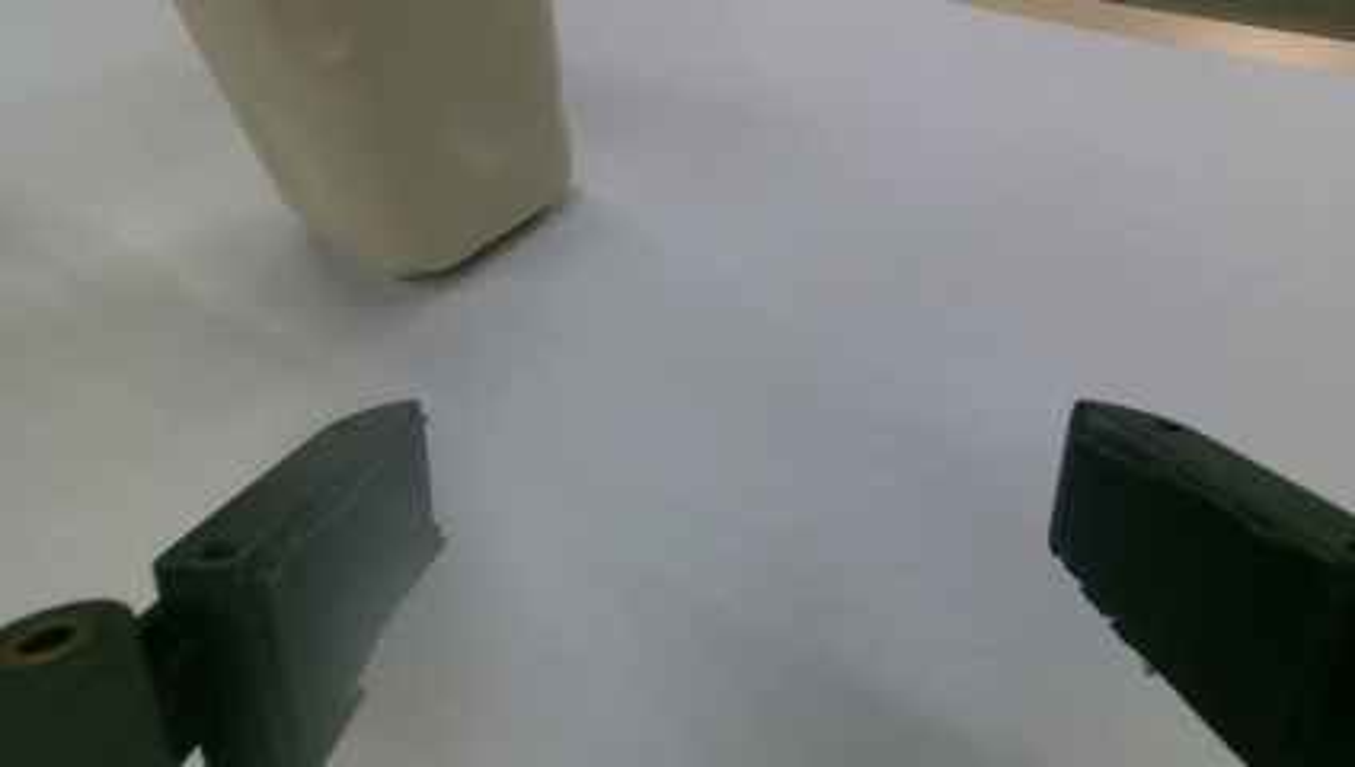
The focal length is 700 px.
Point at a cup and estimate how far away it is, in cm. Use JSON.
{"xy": [391, 123], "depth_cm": 17.6}
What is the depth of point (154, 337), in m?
0.208
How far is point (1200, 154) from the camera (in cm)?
25.3
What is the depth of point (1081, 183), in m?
0.243
